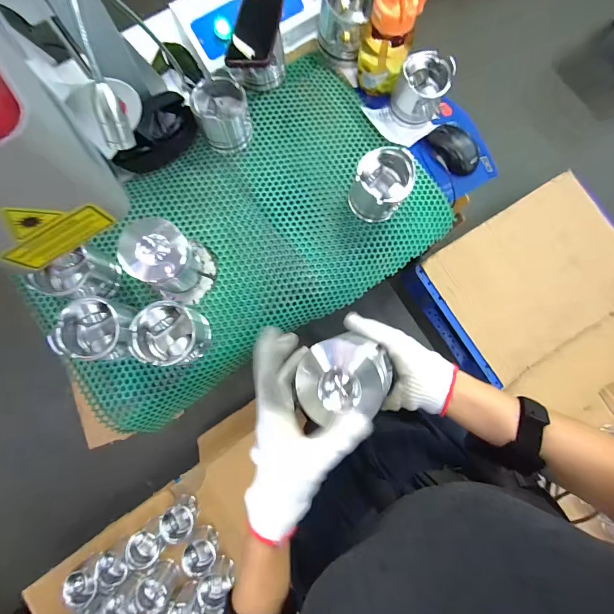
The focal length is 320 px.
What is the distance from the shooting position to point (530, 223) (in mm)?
1231

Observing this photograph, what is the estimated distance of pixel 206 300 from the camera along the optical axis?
1.806ft

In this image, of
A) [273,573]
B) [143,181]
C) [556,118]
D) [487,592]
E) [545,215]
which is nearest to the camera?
[487,592]

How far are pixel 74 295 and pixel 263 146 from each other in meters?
0.409

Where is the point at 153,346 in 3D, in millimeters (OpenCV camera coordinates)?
(-239, 61, 501)

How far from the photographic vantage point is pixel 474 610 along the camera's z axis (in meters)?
0.169

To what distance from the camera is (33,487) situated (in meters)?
1.321

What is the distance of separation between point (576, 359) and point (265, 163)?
4.915 feet

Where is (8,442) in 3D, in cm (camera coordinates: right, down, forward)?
(-120.6, 54.9, 129.7)

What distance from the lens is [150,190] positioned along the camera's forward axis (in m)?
0.576

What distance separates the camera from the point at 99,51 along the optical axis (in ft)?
1.405

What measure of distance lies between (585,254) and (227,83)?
4.710ft

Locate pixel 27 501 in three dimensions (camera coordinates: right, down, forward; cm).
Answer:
(-113.6, 78.9, 130.6)

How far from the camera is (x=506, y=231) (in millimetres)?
1258

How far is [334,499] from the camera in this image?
1.272 feet

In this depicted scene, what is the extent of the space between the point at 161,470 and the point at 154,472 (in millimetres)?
34

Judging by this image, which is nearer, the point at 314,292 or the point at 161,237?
the point at 161,237

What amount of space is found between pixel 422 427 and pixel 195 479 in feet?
2.794

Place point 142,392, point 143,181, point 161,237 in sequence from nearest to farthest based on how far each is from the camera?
point 161,237 → point 142,392 → point 143,181

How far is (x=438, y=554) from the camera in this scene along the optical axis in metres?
0.199

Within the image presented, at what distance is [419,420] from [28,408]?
1600 millimetres

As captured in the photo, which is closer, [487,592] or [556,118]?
[487,592]

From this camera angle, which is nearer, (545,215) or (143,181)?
(143,181)
